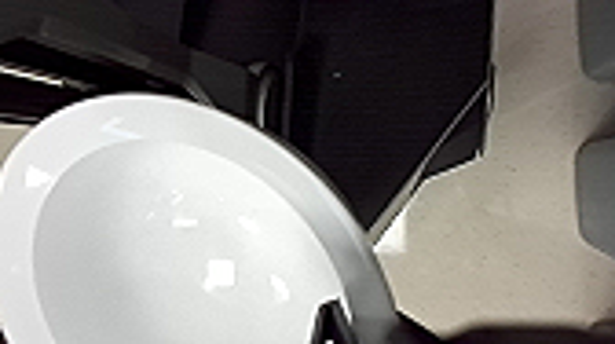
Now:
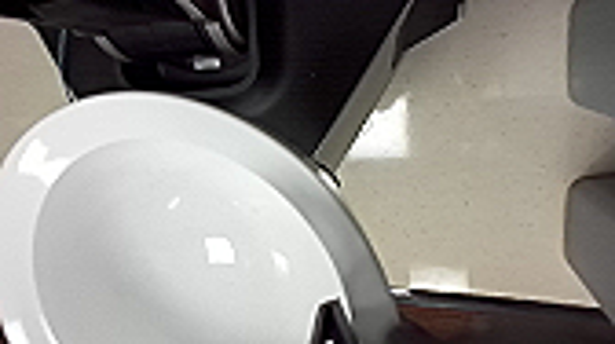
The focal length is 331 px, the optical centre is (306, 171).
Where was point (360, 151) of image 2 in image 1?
hidden
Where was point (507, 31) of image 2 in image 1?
[516, 164]
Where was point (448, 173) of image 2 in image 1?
[457, 298]
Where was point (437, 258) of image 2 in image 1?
out of view
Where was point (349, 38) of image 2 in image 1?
[376, 171]
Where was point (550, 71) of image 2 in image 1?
[560, 207]
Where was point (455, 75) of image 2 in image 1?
[466, 198]
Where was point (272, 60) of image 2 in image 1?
hidden
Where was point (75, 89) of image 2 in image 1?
hidden
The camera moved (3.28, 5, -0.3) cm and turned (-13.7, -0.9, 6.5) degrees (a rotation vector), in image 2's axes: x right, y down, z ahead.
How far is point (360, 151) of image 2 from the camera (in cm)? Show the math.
In image 1: hidden, so can't triangulate
Depth ≈ 74.1 cm
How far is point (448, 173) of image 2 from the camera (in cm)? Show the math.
In image 1: (457, 298)
Lens distortion: small
Without the rotation = (457, 298) rotated by (13.7, 0.9, -6.5) degrees = (464, 197)
Disparity in y = 197 - 173 = 24 px
Pixels from centre = 197 - 171 = 26 px
Depth = (focal length · move down - pixels from centre · move ahead) / disparity = (331 · 5 - 26 · (-0.3)) / 24 = (1655 - (-7.8)) / 24 = 1662.8 / 24 = 69.3 cm
